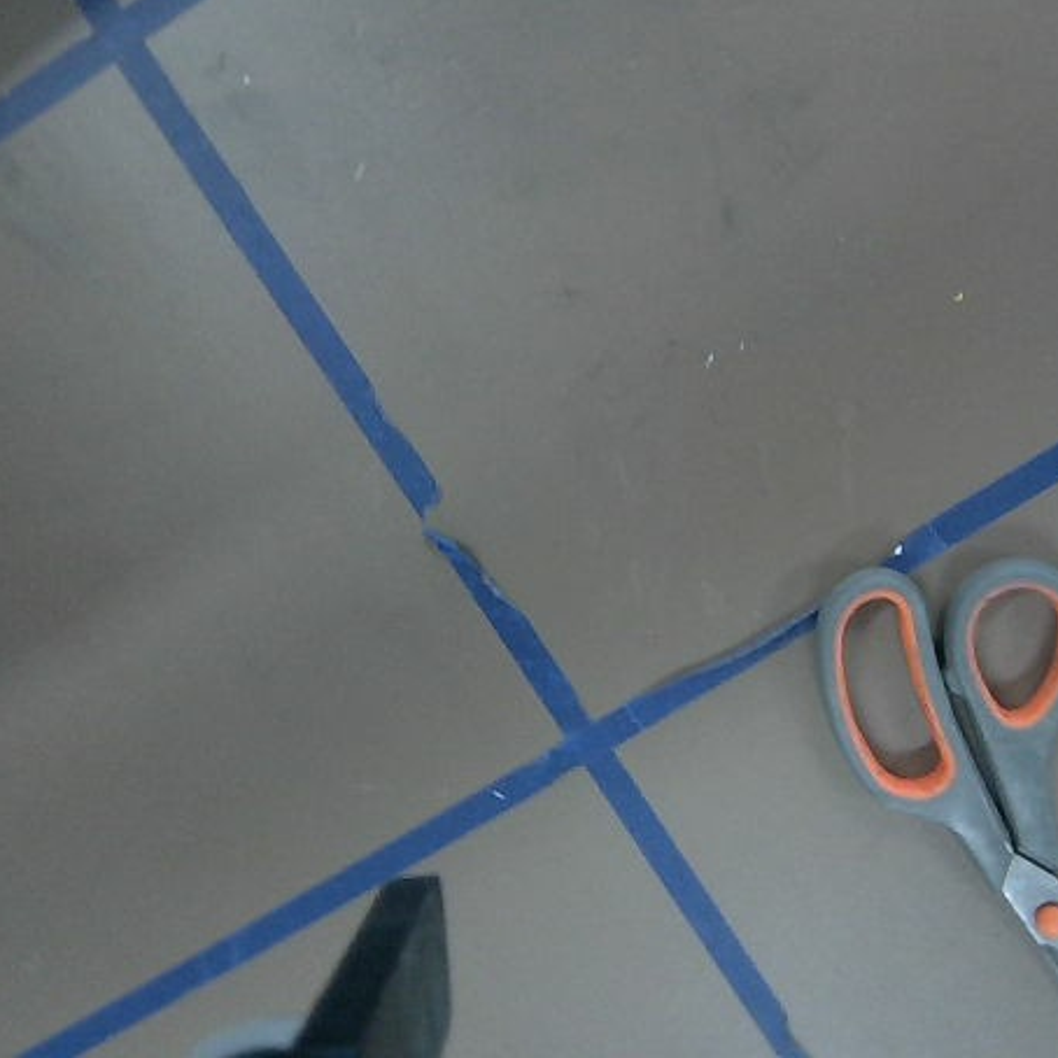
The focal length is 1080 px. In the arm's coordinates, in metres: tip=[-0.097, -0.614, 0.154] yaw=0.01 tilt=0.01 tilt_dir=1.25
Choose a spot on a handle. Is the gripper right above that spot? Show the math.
Handle: pixel (1017, 737)
Where the gripper would land: (731, 649)
Error right in the picture ~ 0.082 m
Error up in the picture ~ -0.027 m
Picture right, in the arm's axes = (cos(yaw), sin(yaw)) = (cos(0.01), sin(0.01)) = (1.000, 0.010)
Picture up, in the arm's axes = (-sin(yaw), cos(yaw)) = (-0.010, 1.000)
Move = error right * picture right + error up * picture up = 0.082 * (1.000, 0.010) + (-0.027) * (-0.010, 1.000) = (0.082, -0.026) m
Target = tip + move = (-0.097, -0.614) + (0.082, -0.026) = (-0.015, -0.640) m
Length of the move = sqrt(0.082**2 + (-0.026)**2) = 0.086 m
Lined up (within 0.02 m)? 0.086 >= 0.02, so no
